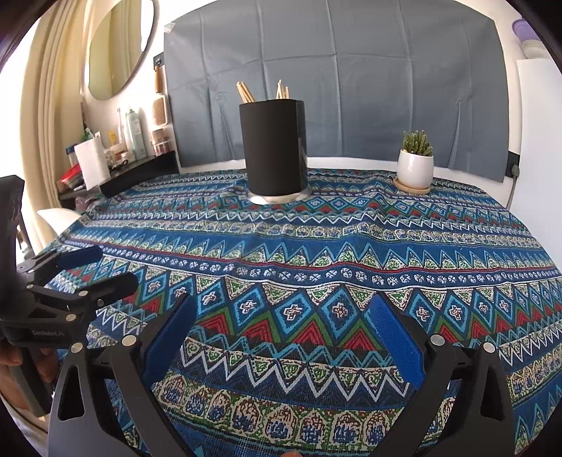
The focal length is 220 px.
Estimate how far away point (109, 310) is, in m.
0.159
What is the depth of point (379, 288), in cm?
17.2
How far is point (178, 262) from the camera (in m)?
0.226
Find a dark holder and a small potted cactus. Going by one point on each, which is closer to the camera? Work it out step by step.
Dark holder: at (274, 126), depth ≈ 28.4 cm
Small potted cactus: at (414, 170), depth ≈ 33.1 cm
Compare the depths: 28.4 < 33.1
Answer: dark holder
